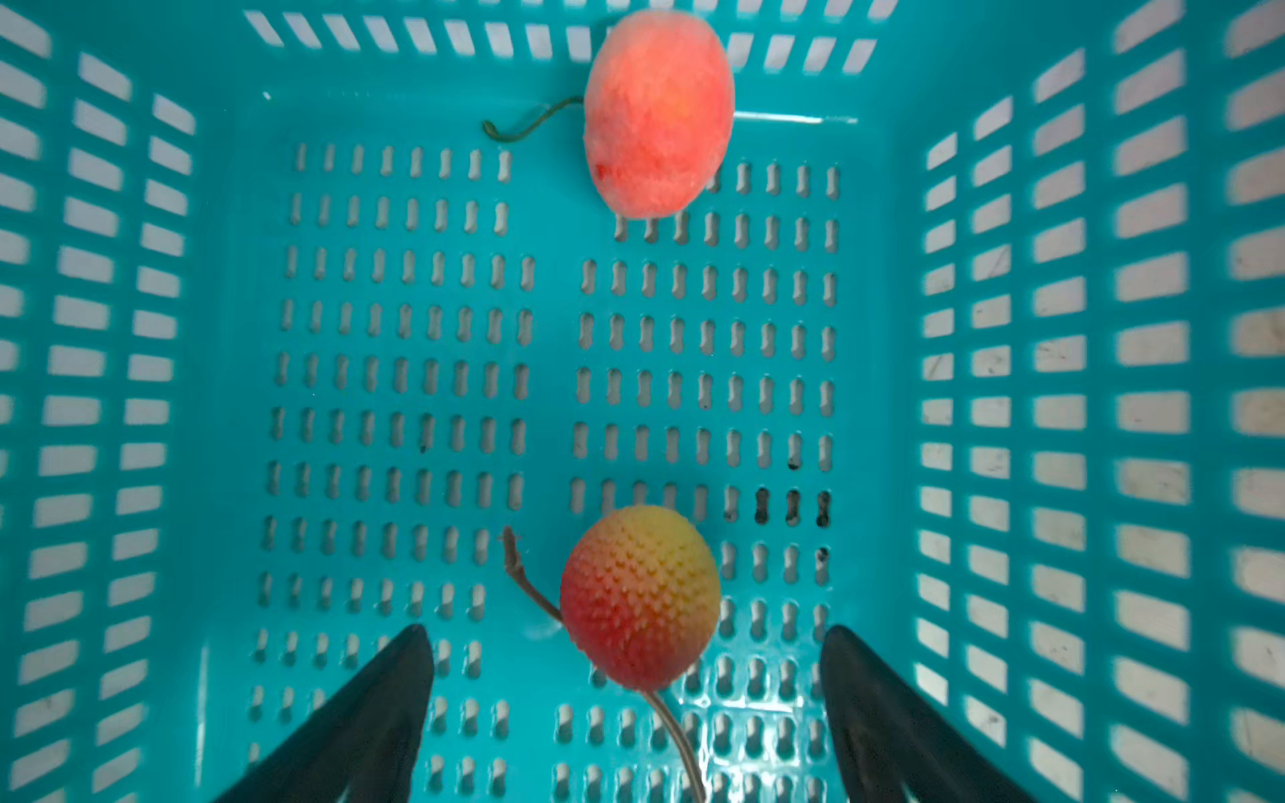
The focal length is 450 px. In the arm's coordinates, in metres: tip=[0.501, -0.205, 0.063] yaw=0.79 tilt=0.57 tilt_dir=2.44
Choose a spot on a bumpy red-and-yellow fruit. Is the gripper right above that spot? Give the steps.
Bumpy red-and-yellow fruit: at (640, 575)
Where the gripper would land: (628, 646)
Offset right in the image ≈ 0.001 m
Offset up in the image ≈ 0.014 m
Image right, in the arm's axes = (cos(yaw), sin(yaw)) = (cos(0.79), sin(0.79)) = (0.704, 0.710)
Image up, in the arm's axes = (-sin(yaw), cos(yaw)) = (-0.710, 0.704)
Move = offset right × image right + offset up × image up = 0.001 × (0.704, 0.710) + 0.014 × (-0.710, 0.704) = (-0.009, 0.011) m
Goal = tip + move = (0.501, -0.205) + (-0.009, 0.011) = (0.492, -0.194) m
Distance to move = √((-0.009)² + 0.011²) = 0.014 m
Lined up (within 0.02 m)? 0.014 < 0.02, so yes
